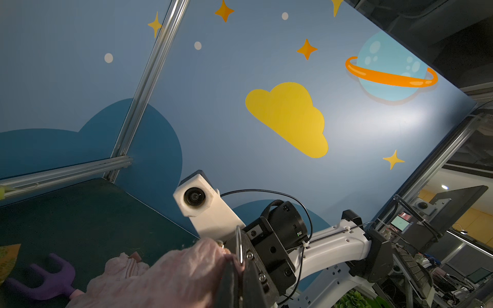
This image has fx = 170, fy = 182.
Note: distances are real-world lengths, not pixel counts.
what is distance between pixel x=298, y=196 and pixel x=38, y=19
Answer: Around 762 millimeters
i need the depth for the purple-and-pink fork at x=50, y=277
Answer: Around 333 millimeters
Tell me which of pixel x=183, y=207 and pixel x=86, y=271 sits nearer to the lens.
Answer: Pixel x=183, y=207
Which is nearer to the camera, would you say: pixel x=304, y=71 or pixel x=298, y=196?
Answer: Pixel x=304, y=71
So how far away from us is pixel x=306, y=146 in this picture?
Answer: Around 631 millimeters
